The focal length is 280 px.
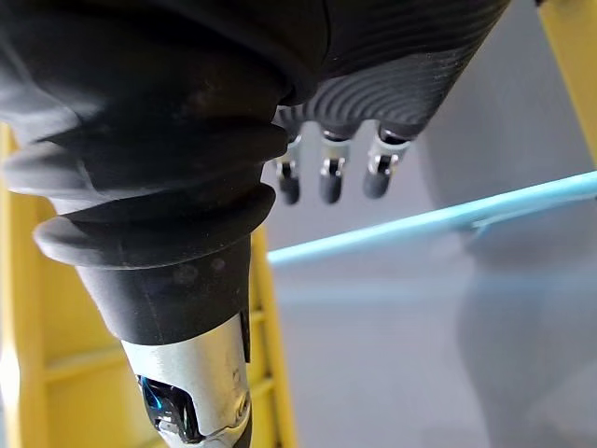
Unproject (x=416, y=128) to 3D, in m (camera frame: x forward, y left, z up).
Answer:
(0.136, -0.061, 0.052)

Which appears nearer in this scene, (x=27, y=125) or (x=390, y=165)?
(x=27, y=125)

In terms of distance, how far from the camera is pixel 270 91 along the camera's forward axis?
0.070m

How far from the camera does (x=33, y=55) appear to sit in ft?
0.121

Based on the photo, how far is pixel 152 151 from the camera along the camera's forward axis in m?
0.053

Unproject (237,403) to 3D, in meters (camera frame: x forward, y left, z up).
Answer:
(0.098, 0.018, -0.058)

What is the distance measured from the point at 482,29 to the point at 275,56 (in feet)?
0.229

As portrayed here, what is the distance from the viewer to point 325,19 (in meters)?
0.067

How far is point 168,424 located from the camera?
0.089 meters

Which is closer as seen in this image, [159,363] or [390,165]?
[159,363]

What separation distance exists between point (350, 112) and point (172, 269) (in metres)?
0.089

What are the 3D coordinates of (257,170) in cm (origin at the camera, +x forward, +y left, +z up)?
(7.5, 0.9, 1.7)

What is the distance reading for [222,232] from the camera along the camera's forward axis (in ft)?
0.231

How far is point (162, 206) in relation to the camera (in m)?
0.062

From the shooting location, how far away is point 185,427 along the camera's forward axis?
0.298 ft

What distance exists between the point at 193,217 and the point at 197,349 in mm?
40

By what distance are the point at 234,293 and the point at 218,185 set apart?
0.036 m

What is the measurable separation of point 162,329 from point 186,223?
3.1 centimetres

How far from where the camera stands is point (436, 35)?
8.4 centimetres

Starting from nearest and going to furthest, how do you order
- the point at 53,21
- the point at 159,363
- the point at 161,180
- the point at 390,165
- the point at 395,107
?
the point at 53,21 → the point at 161,180 → the point at 159,363 → the point at 395,107 → the point at 390,165

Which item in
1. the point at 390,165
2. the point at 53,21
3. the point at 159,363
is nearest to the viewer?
the point at 53,21

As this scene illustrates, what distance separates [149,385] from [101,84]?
7.9 cm
